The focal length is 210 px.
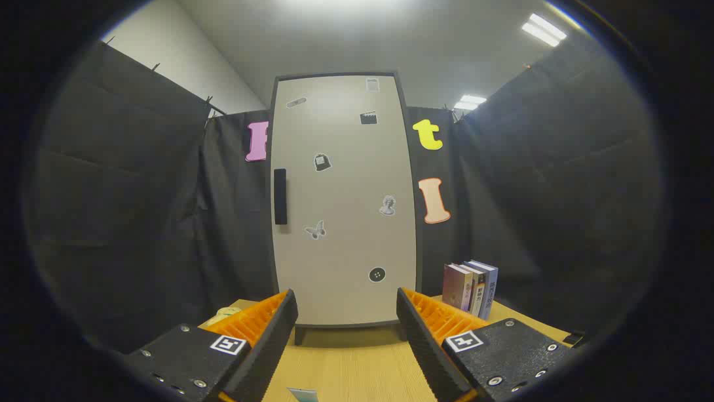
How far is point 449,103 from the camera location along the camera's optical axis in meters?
3.104

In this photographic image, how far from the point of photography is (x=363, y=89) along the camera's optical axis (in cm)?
50.9

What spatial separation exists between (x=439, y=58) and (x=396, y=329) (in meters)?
2.946

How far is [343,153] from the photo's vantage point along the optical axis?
49.4 centimetres

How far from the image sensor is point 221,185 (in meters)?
1.108

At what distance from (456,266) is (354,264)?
406 mm

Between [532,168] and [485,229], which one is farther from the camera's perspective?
[485,229]

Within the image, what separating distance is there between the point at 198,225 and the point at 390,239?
113.0cm

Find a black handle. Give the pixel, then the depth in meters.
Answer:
(280, 196), 0.471 meters

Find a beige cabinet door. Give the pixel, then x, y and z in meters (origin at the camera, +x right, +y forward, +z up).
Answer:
(344, 219), at (-0.029, 0.484, -0.048)

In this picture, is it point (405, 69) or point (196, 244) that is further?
point (405, 69)

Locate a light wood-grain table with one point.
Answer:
(351, 370)

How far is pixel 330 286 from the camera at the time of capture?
0.472m

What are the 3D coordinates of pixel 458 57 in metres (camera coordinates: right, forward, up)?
(1.264, 1.815, 2.000)

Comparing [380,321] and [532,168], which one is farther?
[532,168]

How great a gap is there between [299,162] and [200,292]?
1123mm

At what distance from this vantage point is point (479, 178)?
1115 mm

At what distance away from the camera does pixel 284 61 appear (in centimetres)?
200.0

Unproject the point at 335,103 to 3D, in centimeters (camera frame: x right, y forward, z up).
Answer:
(-5.3, 50.4, 29.1)

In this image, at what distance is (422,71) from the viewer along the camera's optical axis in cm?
225.4
